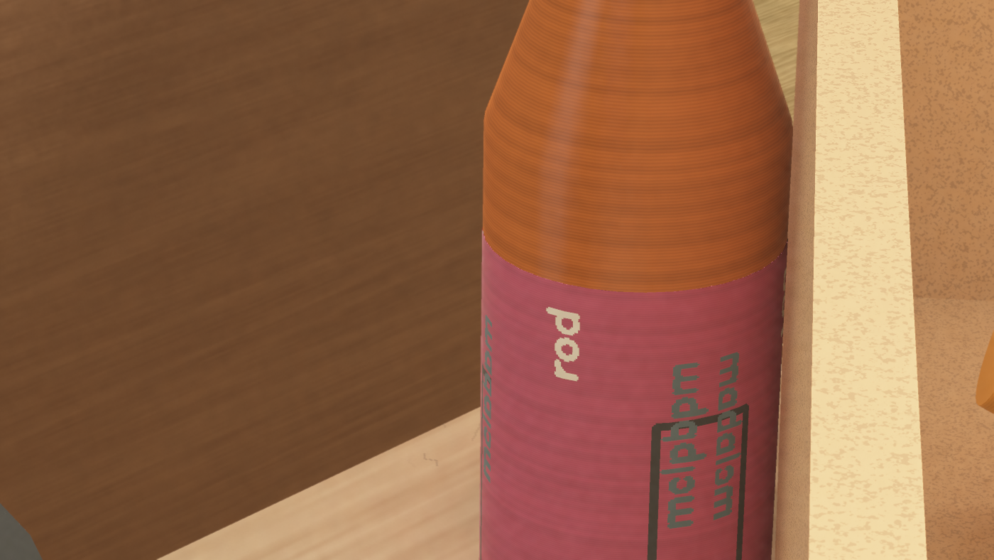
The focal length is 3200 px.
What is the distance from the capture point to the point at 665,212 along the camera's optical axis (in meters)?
0.597

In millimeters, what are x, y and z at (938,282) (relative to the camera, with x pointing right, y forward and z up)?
(120, 872, -1)

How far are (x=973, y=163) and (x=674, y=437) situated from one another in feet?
0.868

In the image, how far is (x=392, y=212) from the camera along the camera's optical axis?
1232 millimetres

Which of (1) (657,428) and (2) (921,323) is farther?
(2) (921,323)

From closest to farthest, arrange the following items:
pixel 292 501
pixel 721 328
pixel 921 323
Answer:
1. pixel 721 328
2. pixel 292 501
3. pixel 921 323

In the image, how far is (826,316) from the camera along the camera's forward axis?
34.4 cm

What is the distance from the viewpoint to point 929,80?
849mm

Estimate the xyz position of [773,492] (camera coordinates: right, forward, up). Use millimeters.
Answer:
(56, 648, -43)

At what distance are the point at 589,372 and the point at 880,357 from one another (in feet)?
0.913

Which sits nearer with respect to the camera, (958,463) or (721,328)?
(721,328)

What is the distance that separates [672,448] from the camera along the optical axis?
618 millimetres

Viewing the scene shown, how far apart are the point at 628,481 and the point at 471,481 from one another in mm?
163

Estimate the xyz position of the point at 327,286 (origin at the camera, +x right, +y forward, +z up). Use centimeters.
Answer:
(-6.4, 121.6, -0.2)

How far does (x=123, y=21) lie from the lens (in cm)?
109.8

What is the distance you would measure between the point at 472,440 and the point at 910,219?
0.479ft

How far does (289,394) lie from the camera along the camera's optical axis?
1.218 metres

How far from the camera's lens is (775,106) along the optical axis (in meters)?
0.610

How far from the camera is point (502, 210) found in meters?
0.614

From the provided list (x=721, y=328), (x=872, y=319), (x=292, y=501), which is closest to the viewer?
(x=872, y=319)

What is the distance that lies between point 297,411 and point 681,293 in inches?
24.85

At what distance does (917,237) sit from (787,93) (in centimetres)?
186.0

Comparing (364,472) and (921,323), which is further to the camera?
(921,323)
